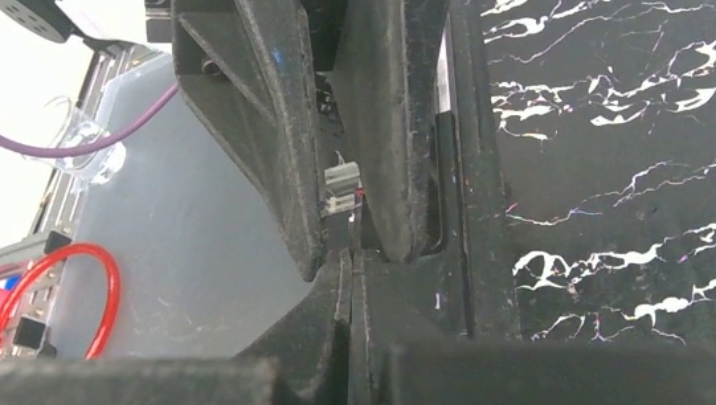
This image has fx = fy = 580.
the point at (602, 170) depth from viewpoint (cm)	38.4
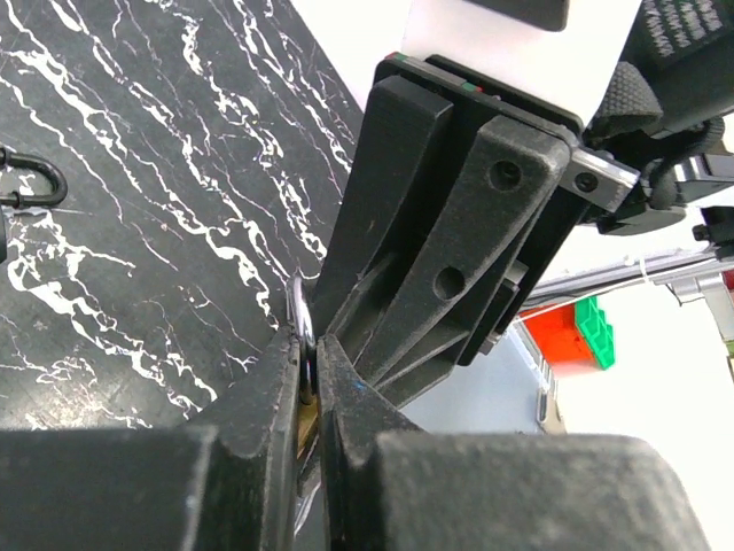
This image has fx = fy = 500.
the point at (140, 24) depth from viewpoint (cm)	44.5
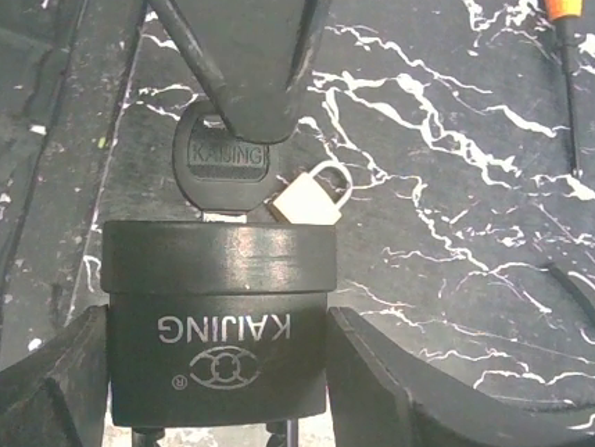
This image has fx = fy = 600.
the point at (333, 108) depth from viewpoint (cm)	40.1
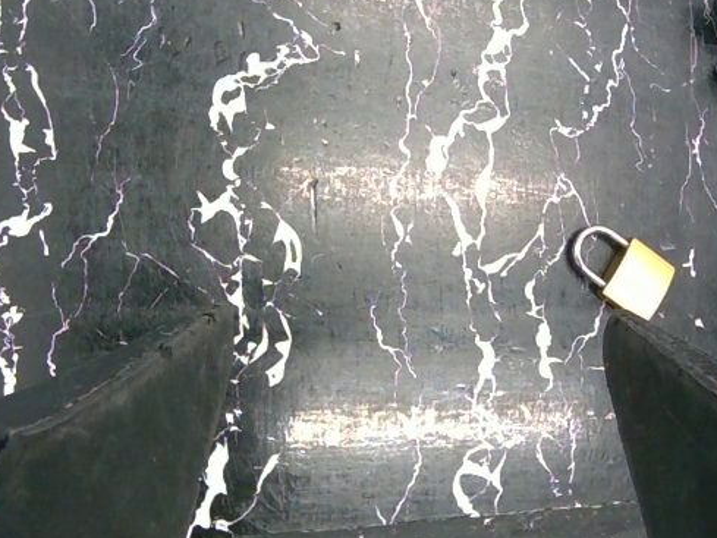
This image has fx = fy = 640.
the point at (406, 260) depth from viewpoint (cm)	31.8
